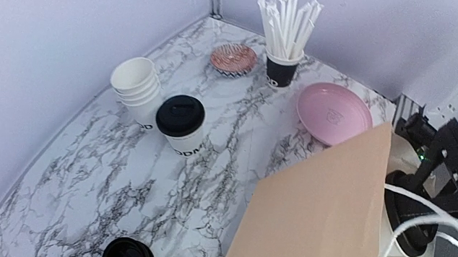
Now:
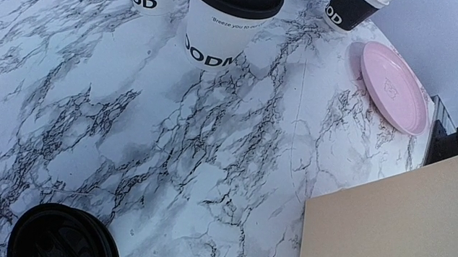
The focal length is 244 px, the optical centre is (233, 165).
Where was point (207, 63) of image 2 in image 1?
[185, 155]
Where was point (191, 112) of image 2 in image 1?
[183, 184]
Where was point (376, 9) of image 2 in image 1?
[294, 65]
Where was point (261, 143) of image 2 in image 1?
[225, 191]
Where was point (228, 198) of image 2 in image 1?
[209, 225]
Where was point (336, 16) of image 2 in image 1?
[273, 81]
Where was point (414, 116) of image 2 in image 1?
[363, 128]
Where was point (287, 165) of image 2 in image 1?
[243, 200]
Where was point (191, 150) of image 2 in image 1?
[186, 204]
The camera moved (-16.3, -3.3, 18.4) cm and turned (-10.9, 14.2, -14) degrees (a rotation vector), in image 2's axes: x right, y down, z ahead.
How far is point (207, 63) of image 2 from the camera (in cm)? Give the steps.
In image 1: (185, 155)
Lens distortion: too large to triangulate
Estimated depth ≈ 25.2 cm
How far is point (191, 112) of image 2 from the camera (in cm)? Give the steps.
In image 1: (183, 184)
Lens distortion: small
With the camera's turn undone = (183, 184) rotated by (10.9, -14.2, 14) degrees = (117, 115)
Disparity in x = 117 - 191 = -74 px
Pixels from centre = 117 - 233 = -116 px
Depth = (focal length · move right - pixels from centre · move ahead) / disparity = (244 · (-16.3) - (-116) · 18.4) / (-74) = (-3977.2 - (-2134.4)) / (-74) = -1842.8 / (-74) = 24.9 cm
